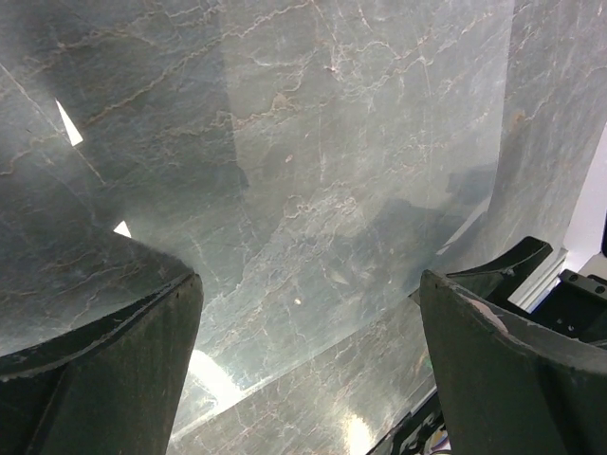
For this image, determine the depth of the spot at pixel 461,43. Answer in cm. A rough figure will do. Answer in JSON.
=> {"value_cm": 21}
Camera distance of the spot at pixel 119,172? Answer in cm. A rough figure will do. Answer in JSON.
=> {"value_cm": 12}
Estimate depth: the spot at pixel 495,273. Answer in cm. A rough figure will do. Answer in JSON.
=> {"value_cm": 28}
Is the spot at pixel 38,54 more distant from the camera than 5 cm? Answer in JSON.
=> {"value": true}
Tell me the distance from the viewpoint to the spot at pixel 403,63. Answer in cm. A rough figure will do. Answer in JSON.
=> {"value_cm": 18}
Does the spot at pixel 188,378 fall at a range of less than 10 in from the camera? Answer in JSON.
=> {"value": true}
